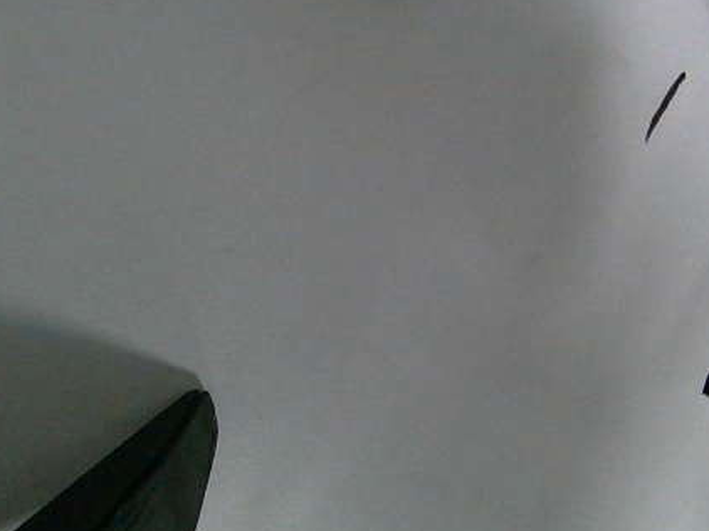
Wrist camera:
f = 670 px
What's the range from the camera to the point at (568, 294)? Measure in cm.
Approx. 15.6 cm

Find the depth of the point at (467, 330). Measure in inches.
Approx. 5.3 in

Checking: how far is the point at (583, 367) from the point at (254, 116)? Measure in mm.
Approx. 117 mm

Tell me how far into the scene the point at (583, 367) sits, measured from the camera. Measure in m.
Approx. 0.171 m

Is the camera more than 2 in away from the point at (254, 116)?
Yes

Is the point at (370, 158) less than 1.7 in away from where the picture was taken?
No

